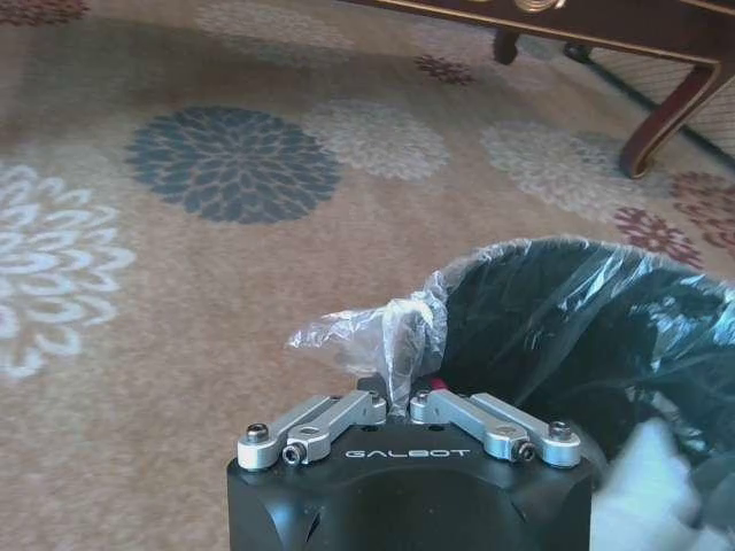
Given the spot at (82, 308) and the spot at (134, 30), the farther one from the lens is the spot at (134, 30).
The estimated depth of the spot at (194, 398) from the camera is 51 centimetres.
Depth comparison of the spot at (518, 173) and the spot at (173, 152): the farther is the spot at (518, 173).
Of the spot at (453, 71) and the spot at (405, 215), the more distant from the viewpoint is the spot at (453, 71).
